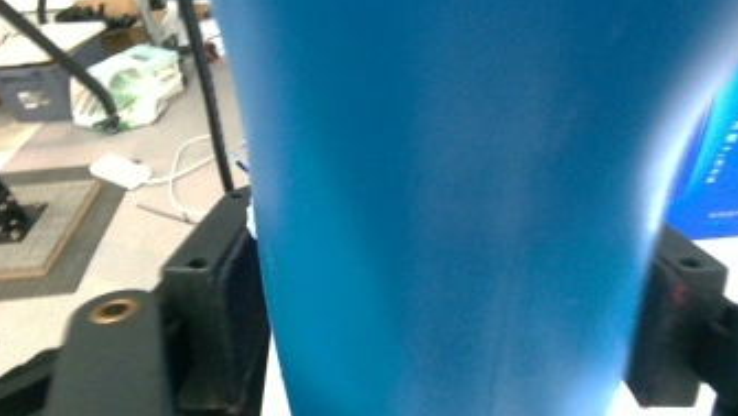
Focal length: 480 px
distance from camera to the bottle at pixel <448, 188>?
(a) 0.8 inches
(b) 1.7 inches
b
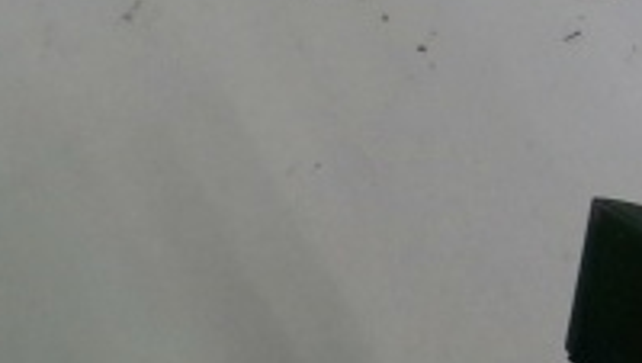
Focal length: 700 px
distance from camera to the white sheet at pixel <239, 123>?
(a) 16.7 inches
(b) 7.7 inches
b
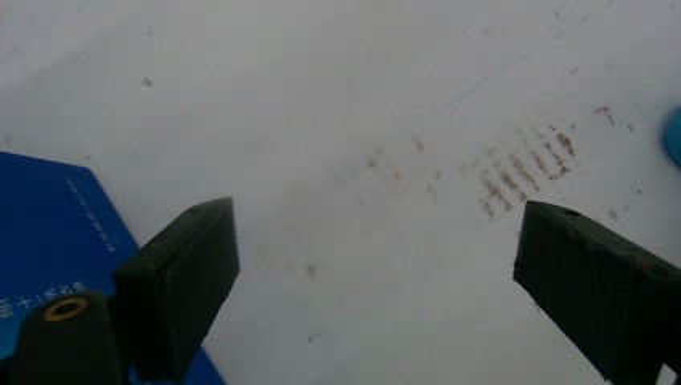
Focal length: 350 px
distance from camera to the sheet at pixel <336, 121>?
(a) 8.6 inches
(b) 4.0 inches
a
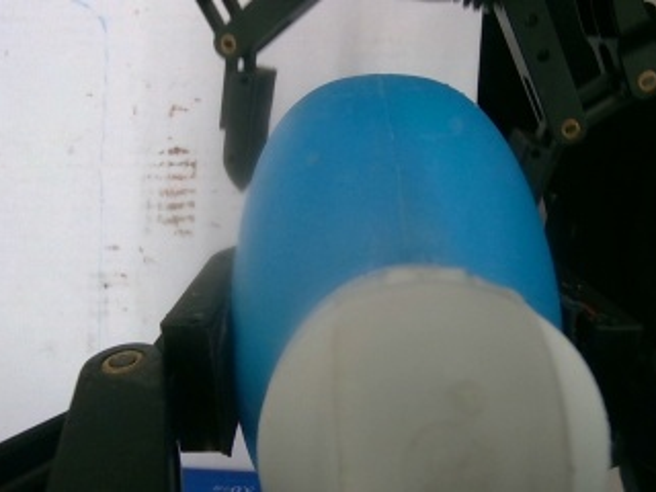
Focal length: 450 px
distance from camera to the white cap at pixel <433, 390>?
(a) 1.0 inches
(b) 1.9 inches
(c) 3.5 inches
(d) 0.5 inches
b
